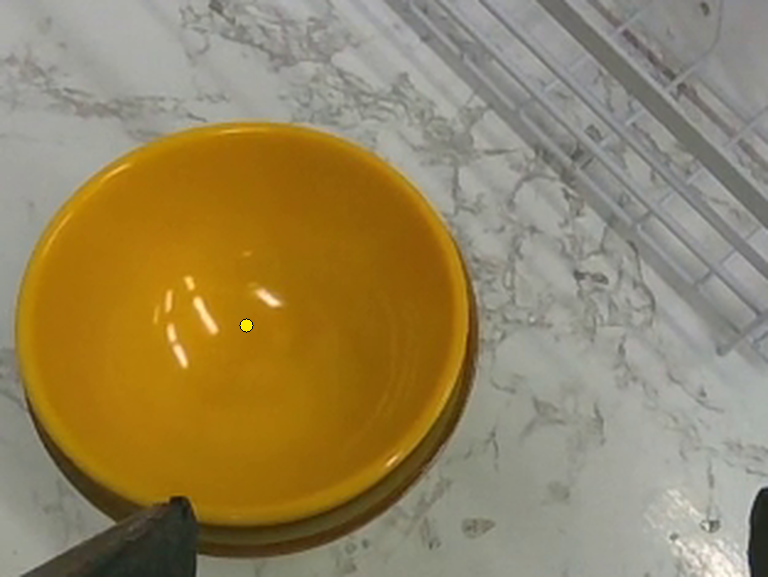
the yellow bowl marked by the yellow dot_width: 4.5 inches
